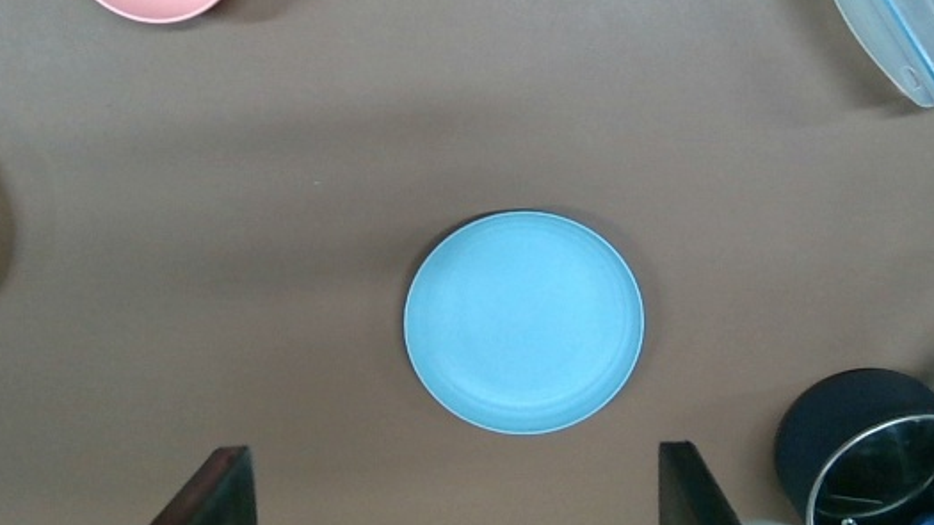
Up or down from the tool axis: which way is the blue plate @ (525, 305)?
down
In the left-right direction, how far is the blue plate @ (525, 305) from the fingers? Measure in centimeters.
3.3 centimeters to the right
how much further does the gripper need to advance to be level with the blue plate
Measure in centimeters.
41.3 centimeters
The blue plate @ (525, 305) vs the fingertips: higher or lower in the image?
higher
